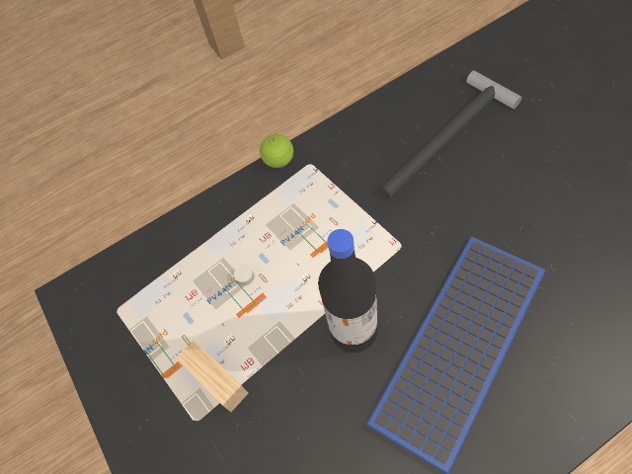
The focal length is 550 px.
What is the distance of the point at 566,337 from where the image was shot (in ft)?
2.752

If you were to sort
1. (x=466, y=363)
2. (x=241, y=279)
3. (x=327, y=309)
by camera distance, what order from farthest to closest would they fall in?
1. (x=241, y=279)
2. (x=466, y=363)
3. (x=327, y=309)

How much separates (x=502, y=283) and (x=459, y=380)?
0.573ft

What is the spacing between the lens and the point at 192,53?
8.027 ft

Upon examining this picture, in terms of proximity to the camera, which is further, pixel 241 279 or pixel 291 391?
pixel 241 279

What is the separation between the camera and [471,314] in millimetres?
856

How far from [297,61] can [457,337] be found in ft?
5.856

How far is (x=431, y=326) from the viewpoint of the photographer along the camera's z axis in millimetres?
857

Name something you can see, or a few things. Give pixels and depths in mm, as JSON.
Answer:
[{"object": "bottle", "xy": [349, 295], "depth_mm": 689}, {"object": "keyboard", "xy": [456, 354], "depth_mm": 831}, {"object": "hammer", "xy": [452, 128], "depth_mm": 1026}, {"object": "cap", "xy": [244, 275], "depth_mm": 935}]

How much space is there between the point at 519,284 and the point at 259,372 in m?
0.438

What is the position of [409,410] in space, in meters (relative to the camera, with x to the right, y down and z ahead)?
(0.136, 0.252, 0.796)

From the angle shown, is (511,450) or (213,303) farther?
(213,303)

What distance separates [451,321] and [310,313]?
22.7 cm

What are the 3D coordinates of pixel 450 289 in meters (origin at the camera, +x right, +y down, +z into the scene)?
(0.217, 0.085, 0.879)

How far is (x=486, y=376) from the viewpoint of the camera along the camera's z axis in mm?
807

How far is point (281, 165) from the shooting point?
1.032 meters

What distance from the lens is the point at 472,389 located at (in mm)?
803

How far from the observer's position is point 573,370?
813 mm
